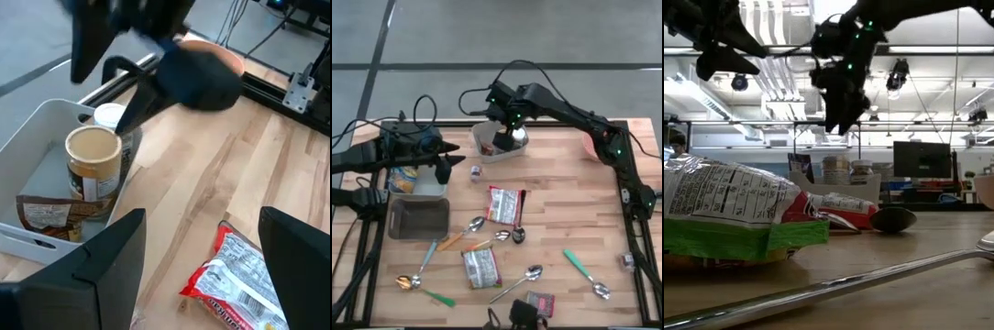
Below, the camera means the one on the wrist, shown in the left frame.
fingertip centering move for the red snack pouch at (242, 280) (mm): 64 right, 180 down
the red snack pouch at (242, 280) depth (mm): 336
